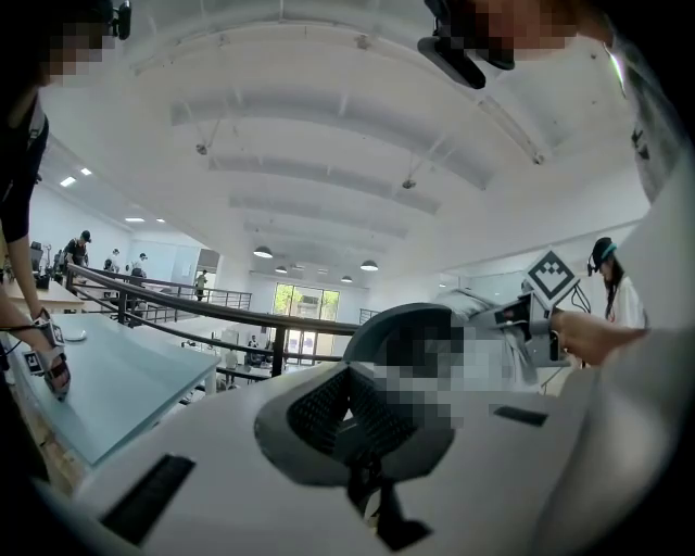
Q: Please report the distance between the lens and the point at <308, 214>. Report lengths in m. Number only.
A: 4.46
Q: What distance is the point at <328, 229> from the camera at? Report lengths in m. Number only.
A: 5.24
Q: Which lies at the greater depth: the point at <444, 191> or the point at <475, 176>?
A: point at <444, 191>
Q: Which of the two, the point at <318, 206> or the point at <329, 227>, is further from the camera?
A: point at <329, 227>
Q: what depth is the point at <358, 227> at
Report lengths in m. Number only.
A: 4.83
